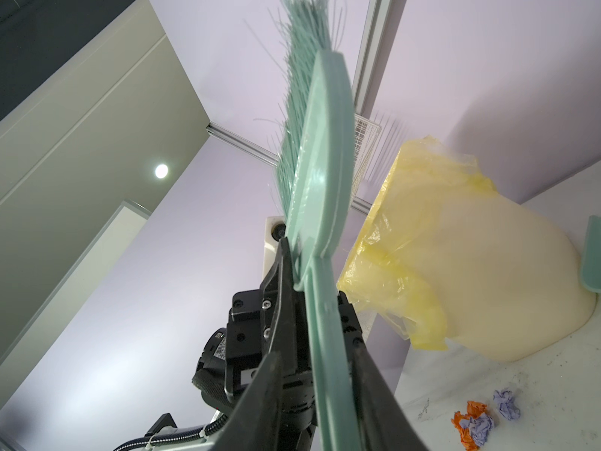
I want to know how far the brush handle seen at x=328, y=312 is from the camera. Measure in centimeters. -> About 8.8 cm.
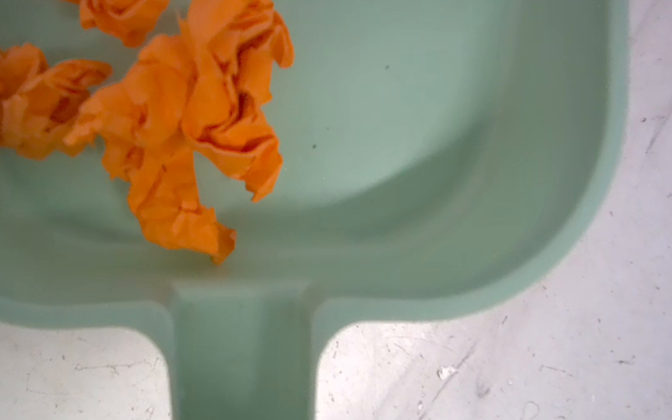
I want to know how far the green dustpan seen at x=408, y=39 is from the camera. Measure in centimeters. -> About 10.6 cm.
